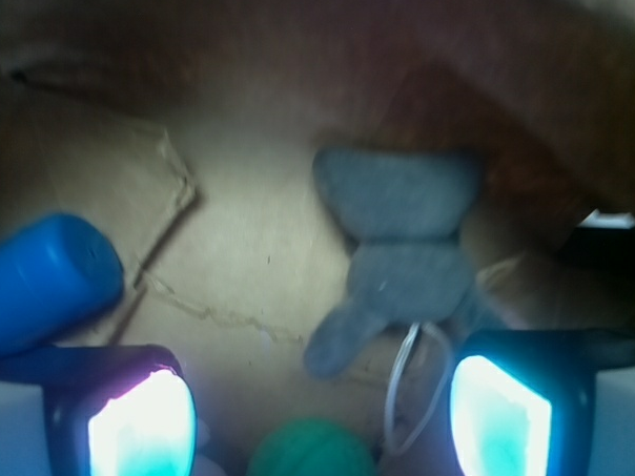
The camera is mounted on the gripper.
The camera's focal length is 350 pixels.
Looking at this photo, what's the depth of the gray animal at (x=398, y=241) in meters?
0.101 m
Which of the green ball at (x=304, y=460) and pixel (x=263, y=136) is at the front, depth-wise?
The green ball at (x=304, y=460)
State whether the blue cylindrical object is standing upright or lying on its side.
It is lying on its side.
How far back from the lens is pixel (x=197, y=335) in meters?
0.129 m
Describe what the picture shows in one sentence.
A gripper with glowing fingertips is above a creased brown cardboard surface holding a gray soft-looking object with a pale cord loop, a blue cylindrical object and a rounded green object.
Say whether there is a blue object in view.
Yes, there is.
